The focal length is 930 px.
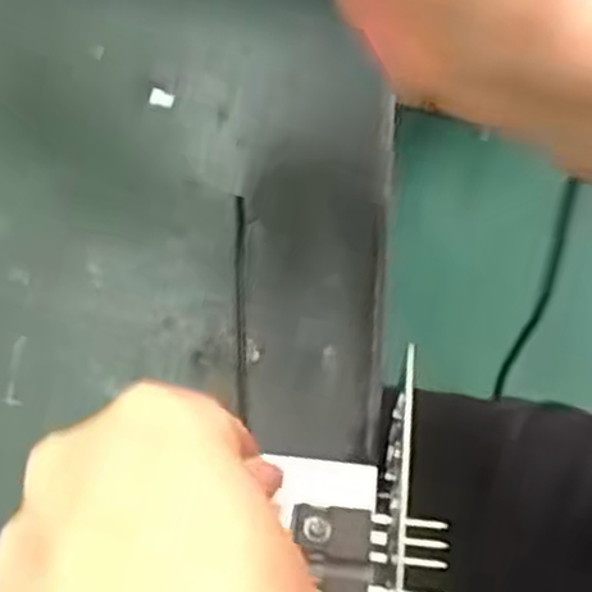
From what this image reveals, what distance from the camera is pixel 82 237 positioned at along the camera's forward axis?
315 mm

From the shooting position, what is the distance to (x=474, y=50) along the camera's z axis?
268 mm

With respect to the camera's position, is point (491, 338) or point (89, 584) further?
point (491, 338)

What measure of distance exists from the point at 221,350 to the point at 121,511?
126 millimetres

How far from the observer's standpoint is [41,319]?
295 mm

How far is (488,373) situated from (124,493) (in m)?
0.80

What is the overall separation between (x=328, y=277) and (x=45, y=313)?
9.3 cm

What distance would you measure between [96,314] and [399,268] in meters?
0.66

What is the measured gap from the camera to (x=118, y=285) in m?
0.30

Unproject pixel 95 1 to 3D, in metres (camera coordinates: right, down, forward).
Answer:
(-0.076, -0.110, 0.361)

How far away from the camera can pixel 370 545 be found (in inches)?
9.98

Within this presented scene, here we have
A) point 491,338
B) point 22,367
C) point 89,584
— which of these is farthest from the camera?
point 491,338

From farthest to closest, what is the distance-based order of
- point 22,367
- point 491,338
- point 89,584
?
point 491,338 → point 22,367 → point 89,584

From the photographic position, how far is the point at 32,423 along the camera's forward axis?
27.7cm

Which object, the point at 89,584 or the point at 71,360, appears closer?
the point at 89,584

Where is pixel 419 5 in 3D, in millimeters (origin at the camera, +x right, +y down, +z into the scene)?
(31, -75, 263)

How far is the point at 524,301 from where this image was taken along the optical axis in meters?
0.93

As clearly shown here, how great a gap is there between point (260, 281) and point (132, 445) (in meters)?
0.13

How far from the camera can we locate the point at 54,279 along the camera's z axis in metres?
0.30

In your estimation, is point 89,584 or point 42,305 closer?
point 89,584

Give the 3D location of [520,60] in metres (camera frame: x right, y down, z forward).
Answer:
(0.059, -0.062, 0.271)

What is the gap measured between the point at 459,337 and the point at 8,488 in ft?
2.36

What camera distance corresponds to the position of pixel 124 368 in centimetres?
28.8
